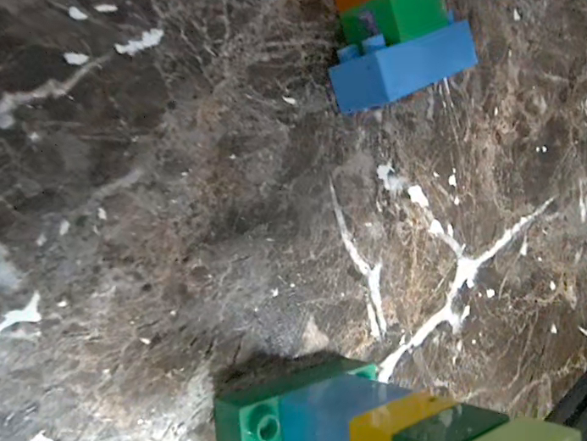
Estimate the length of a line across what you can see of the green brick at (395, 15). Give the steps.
Physical size ≈ 4.5 cm
Endpoints: (344, 33), (443, 0)
Apparent size = √((443 − 344)² + (33 − 0)²) = 104 px
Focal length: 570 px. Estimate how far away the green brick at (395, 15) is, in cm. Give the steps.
Depth = focal length × physical size / apparent size = 570 × 4.5 / 104 = 24.7 cm
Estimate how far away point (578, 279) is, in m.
0.395
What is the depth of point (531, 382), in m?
0.352
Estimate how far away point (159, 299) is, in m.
0.196
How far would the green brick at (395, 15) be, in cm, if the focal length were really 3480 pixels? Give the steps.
Depth = focal length × physical size / apparent size = 3480 × 4.5 / 104 = 150.6 cm
